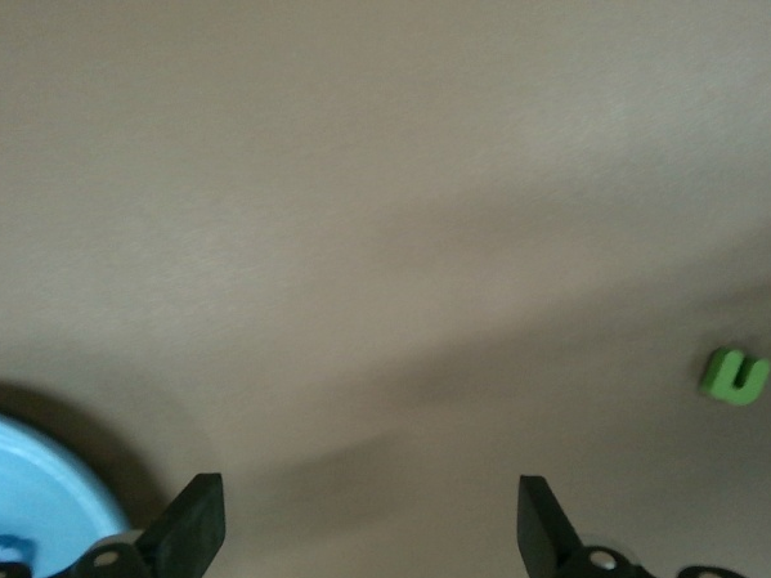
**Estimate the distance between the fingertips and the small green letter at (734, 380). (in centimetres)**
19.2 centimeters

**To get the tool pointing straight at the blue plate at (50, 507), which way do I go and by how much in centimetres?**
16.4 centimeters left and 4.1 centimeters down

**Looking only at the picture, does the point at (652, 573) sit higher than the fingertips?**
no

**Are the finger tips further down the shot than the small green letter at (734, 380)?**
yes

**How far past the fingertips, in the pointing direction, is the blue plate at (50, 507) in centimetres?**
7.8 centimeters

